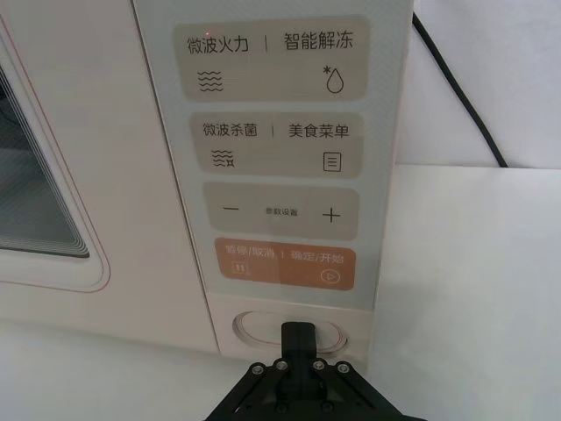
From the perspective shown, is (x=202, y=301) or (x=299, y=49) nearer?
(x=299, y=49)

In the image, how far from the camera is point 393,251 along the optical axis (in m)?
0.283

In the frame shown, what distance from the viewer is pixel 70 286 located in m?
0.189

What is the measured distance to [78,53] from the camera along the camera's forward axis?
113mm

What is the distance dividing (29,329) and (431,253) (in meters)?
0.301

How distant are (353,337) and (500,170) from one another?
33.1cm

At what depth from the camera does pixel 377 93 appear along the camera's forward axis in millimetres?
100

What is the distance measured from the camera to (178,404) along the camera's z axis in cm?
18.5

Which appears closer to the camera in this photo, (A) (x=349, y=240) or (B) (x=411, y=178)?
(A) (x=349, y=240)

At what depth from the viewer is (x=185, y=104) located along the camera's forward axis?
114 mm

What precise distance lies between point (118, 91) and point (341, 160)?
3.11 inches

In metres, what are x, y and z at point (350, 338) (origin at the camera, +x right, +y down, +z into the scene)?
(0.031, 0.057, 0.160)

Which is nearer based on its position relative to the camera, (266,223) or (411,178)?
(266,223)

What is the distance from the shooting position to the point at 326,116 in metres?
0.106

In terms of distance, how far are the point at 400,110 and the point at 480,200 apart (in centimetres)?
28.7

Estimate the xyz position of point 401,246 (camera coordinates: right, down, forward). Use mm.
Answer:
(98, 26, 286)

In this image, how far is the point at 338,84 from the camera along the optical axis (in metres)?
0.101
